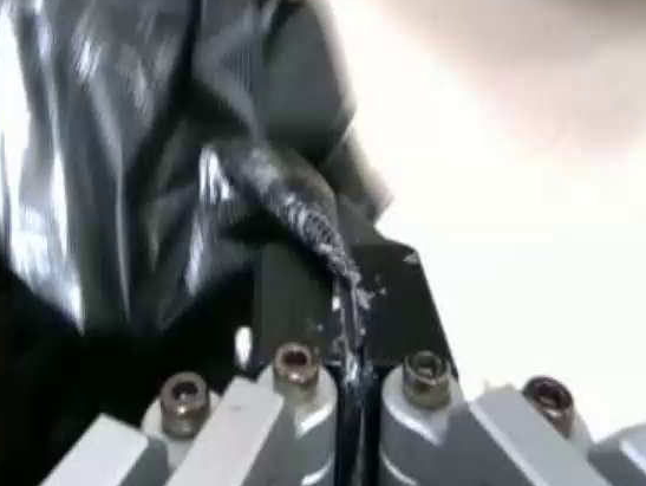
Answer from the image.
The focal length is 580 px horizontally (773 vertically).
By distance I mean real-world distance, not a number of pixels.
Length of the straight line joining the point at (607,138) and the point at (439,214)? Use a full sentence. The point at (607,138) and the point at (439,214) are 0.149 m apart.
depth from camera for the point at (628,72)
Use a full sentence. The distance from the camera to the point at (628,72) is 0.383 m.
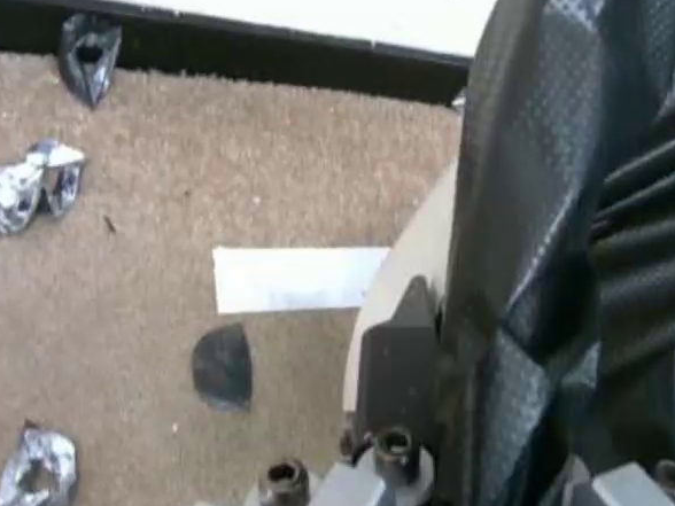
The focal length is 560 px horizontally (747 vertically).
Length of the straight line joining the point at (94,254) and the point at (229,44)? Use a full sentence. The point at (94,254) and the point at (229,44) are 0.210 m apart.
depth from camera for the point at (316,440)
Use a full sentence. The distance from the camera to the point at (316,440) is 0.490 m.
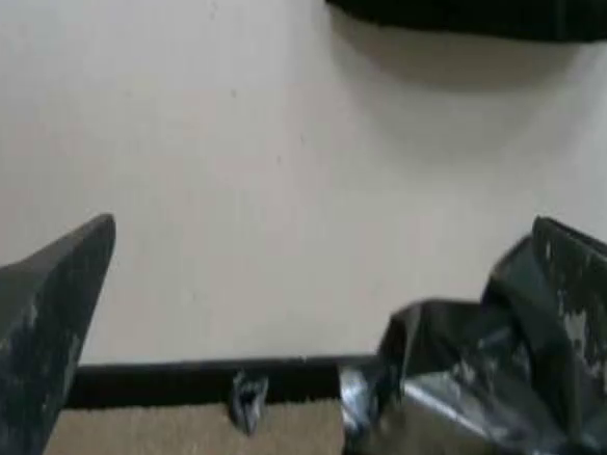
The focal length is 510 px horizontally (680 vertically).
Length of the straight line joining the point at (73,449) and the point at (399,44)? Use a full sentence. The point at (73,449) and the point at (399,44) are 0.536 m apart.
depth from camera for the point at (453,223)
Use a full sentence. The distance from the camera to the point at (453,223) is 0.626 m.
